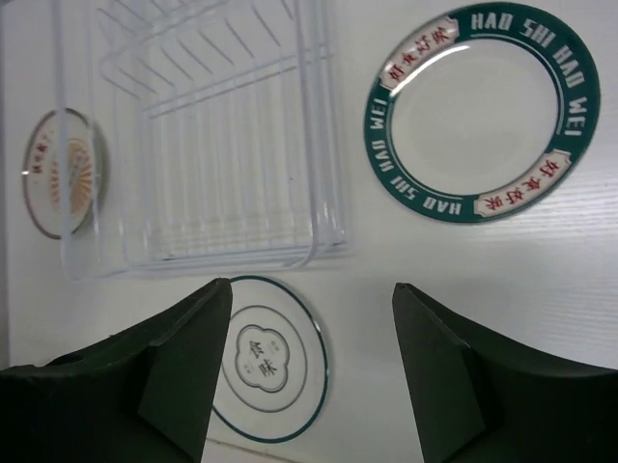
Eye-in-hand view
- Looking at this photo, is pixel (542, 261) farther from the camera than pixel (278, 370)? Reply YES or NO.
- NO
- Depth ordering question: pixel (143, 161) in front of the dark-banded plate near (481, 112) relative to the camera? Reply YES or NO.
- NO
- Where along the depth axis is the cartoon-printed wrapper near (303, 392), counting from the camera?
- This image doesn't seem to have a cartoon-printed wrapper in it.
